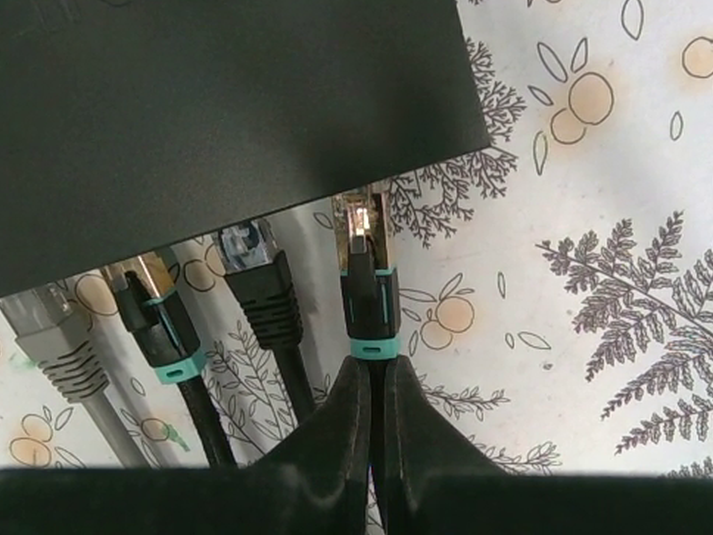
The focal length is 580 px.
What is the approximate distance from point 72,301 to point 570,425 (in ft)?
0.457

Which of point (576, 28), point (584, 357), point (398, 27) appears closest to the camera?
point (398, 27)

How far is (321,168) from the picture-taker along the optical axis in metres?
0.111

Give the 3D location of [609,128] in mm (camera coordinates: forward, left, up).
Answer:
(129, -57, 31)

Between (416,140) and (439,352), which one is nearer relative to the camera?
(416,140)

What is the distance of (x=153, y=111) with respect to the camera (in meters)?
0.111

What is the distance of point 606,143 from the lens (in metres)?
0.130

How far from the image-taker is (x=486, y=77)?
12.8 centimetres

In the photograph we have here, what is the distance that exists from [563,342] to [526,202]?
3.9cm

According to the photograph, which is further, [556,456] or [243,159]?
[556,456]

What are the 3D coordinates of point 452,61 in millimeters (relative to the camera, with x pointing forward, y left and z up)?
(103, -17, 36)

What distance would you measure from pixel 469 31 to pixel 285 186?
5.4cm

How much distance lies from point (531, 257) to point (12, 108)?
115mm

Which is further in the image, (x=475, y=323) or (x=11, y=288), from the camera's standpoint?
(x=475, y=323)

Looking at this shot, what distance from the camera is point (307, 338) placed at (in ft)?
0.506

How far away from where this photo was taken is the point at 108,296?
157mm

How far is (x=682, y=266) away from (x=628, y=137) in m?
0.035

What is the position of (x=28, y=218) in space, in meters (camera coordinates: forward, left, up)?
(0.121, 0.066, 0.010)

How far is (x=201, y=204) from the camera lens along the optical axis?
11.5cm

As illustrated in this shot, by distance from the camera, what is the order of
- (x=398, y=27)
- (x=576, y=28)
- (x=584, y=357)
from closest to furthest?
(x=398, y=27) < (x=576, y=28) < (x=584, y=357)

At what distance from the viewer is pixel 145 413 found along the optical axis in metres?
0.168

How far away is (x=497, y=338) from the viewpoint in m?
0.148

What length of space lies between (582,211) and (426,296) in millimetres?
43
